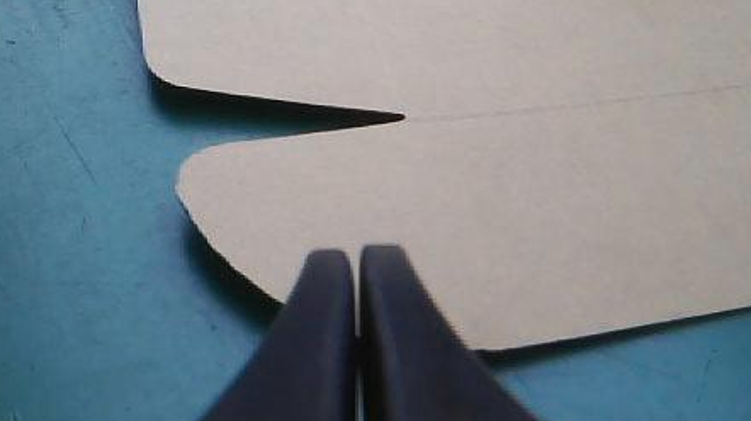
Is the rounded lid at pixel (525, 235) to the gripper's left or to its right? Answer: right
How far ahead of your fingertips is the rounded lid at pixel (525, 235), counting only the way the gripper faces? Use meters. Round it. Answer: 0.18 meters
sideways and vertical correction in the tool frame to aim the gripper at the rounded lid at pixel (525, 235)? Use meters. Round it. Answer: right: 0.07 meters and down: 0.09 meters
